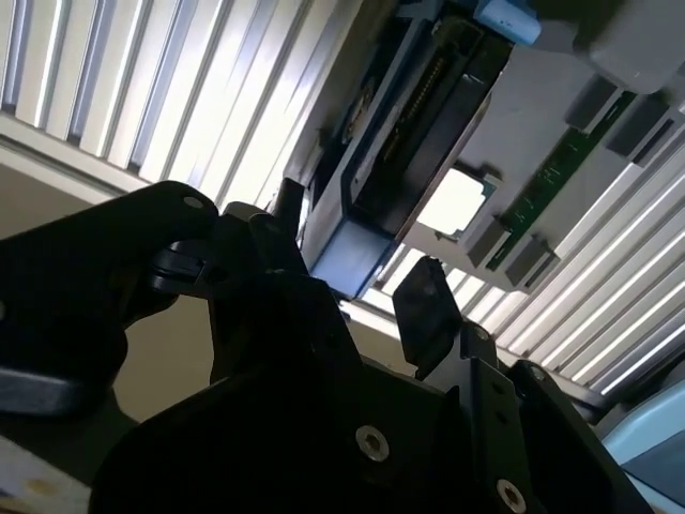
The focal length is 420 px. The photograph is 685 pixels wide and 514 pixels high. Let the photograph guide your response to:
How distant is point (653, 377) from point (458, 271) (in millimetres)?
233

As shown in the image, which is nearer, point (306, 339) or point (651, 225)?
point (306, 339)

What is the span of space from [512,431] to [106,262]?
0.080 meters

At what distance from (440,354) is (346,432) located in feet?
0.206

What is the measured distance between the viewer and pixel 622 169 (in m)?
0.293

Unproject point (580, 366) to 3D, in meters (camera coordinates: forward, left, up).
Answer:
(0.393, -0.223, -0.099)

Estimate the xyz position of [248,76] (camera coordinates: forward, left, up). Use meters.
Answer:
(0.262, 0.059, 0.115)

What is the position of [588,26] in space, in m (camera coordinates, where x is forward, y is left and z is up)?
(0.132, -0.077, 0.074)

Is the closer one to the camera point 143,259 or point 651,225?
point 143,259

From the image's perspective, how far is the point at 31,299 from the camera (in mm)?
61

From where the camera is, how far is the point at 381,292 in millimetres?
347

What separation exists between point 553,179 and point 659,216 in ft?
0.370

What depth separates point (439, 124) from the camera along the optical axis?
12.7 centimetres

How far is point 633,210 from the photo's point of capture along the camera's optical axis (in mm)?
312

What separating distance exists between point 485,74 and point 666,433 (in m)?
0.416

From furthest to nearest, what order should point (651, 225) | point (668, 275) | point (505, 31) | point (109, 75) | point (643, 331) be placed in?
point (643, 331) > point (668, 275) > point (651, 225) > point (109, 75) > point (505, 31)

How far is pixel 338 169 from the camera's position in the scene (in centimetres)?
17.6

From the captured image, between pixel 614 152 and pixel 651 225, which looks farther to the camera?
pixel 651 225

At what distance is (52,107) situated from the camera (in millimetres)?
269

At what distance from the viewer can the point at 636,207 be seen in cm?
31.1

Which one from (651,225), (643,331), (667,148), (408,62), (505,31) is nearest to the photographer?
(505,31)

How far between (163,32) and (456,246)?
0.780 feet

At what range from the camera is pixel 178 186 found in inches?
3.95
